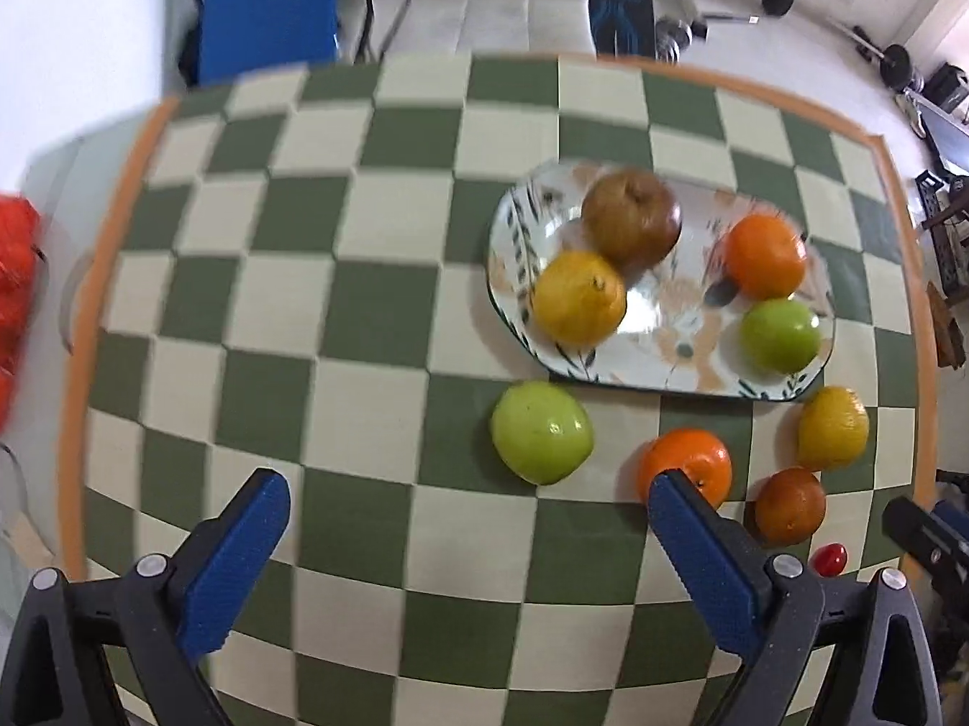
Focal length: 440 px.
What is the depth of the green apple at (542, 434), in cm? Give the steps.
Actual size ≈ 6.0 cm
Edge pixels: (502, 394), (577, 468)
Apparent size = √((577 - 502)² + (468 - 394)²) = 105 px
Distance = focal length · actual size / apparent size = 440 · 6.0 / 105 = 25.1 cm
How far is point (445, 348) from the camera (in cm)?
29.3
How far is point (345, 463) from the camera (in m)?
0.280
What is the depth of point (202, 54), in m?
0.632
